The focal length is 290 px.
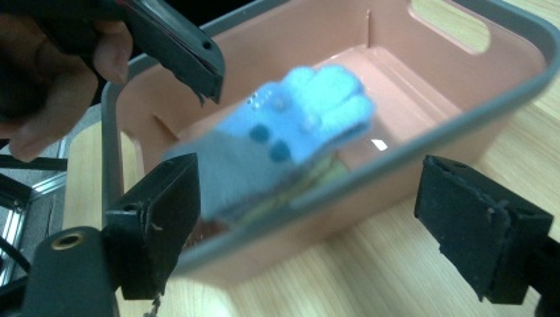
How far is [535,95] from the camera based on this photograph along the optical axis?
0.475 ft

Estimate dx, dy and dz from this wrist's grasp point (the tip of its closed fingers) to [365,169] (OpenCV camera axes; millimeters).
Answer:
(32, -1, 24)

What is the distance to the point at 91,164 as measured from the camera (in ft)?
1.032

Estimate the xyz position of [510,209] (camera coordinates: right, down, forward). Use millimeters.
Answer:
(50, 11, 61)

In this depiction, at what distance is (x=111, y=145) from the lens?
0.201 m

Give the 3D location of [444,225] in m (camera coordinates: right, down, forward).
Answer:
(0.047, 0.019, 0.081)

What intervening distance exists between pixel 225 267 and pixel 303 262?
61 mm

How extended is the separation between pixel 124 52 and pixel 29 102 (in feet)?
0.191

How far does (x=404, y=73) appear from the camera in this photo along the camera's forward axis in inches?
10.85

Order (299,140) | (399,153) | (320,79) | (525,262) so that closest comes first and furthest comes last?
(525,262)
(399,153)
(299,140)
(320,79)

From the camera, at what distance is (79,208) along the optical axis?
282 millimetres

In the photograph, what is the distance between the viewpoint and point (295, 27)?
27.2cm

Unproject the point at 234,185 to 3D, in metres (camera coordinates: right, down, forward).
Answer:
(-0.026, 0.016, 0.167)

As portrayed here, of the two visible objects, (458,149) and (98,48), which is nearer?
(98,48)

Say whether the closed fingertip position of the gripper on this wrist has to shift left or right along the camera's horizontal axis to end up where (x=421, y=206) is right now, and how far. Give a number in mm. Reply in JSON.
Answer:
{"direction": "right", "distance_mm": 37}

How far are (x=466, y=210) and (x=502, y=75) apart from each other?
171 millimetres

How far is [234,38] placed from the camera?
0.259 meters

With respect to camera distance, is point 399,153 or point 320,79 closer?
point 399,153

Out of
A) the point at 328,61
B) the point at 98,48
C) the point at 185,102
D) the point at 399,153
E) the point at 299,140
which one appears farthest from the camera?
the point at 328,61

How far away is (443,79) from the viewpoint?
0.243 metres

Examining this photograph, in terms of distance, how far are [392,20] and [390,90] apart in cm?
6.6

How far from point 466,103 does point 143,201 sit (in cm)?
25.1

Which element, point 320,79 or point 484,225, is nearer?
point 484,225

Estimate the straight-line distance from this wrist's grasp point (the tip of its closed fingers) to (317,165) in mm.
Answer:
62

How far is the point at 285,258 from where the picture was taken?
0.668 feet

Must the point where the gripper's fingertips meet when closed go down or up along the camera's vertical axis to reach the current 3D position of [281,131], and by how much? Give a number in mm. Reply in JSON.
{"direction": "up", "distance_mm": 23}

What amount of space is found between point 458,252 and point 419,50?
23.0cm
